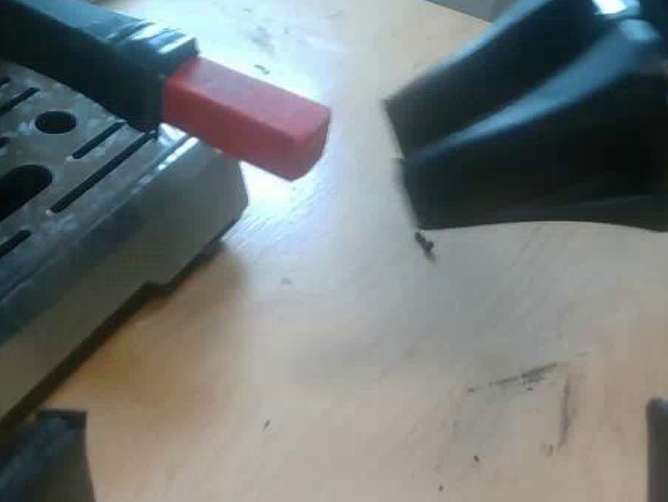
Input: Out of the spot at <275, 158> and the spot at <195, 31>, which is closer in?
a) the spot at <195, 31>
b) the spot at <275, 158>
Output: b
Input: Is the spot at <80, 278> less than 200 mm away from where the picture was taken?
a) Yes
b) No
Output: b
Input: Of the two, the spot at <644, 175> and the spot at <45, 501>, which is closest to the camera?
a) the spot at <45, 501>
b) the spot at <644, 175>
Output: a
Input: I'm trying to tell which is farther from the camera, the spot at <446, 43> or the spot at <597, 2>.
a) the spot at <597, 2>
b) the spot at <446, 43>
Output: b
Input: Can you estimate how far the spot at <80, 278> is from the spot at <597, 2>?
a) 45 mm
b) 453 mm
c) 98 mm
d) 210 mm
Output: d
